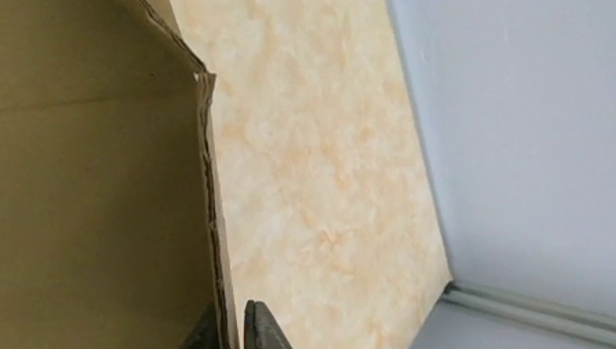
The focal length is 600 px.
Give the depth of the point at (430, 130) relative to the camera.
A: 1347 millimetres
B: 471 millimetres
C: 950 millimetres
D: 669 millimetres
D
Give the depth of the point at (361, 276) relative to the camera.
A: 582 millimetres
B: 857 millimetres
A
I need to know which of the point at (139, 251) and the point at (244, 6) is farther from the camera.
A: the point at (244, 6)
B: the point at (139, 251)
A
From the camera, how far is the point at (113, 276)?
A: 185 millimetres
B: 266 millimetres
C: 129 millimetres
D: 382 millimetres
A
Give me the range from the camera to the point at (113, 275).
A: 186 millimetres
B: 519 millimetres
C: 310 millimetres
A
